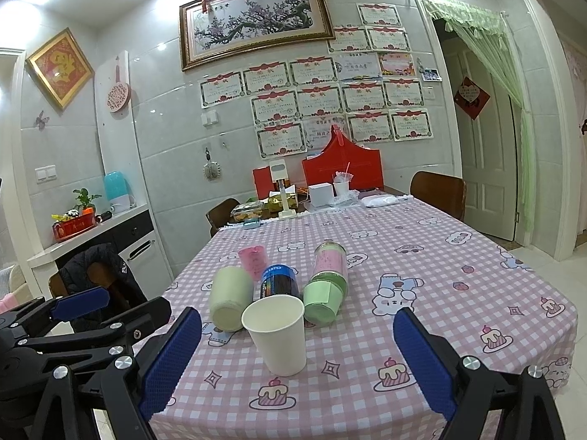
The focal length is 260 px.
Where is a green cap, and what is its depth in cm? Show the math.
Position in the image: (324, 298)
Endpoints: (323, 280), (323, 325)
Apparent span = 325 - 280 = 45 px
Actual span ≈ 6.8 cm
Distance from the camera = focal length * actual span / apparent span = 260 * 6.8 / 45 = 39.3 cm
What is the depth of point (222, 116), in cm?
137.4
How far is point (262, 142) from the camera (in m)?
1.43
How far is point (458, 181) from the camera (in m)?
0.84
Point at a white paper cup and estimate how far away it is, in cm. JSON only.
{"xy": [273, 320], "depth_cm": 31.5}
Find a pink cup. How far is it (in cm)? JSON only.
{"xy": [252, 256], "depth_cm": 53.6}
